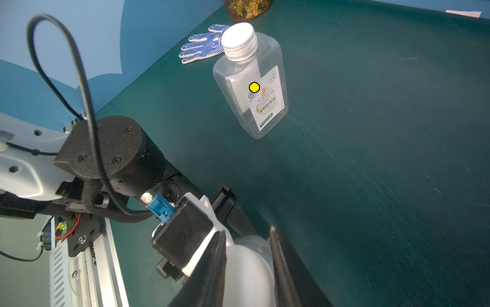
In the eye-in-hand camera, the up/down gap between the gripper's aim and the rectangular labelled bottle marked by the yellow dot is 4.7cm up.
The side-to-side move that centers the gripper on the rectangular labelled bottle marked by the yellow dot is 1.1cm right.
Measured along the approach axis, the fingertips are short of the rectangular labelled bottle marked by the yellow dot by 18.2cm.
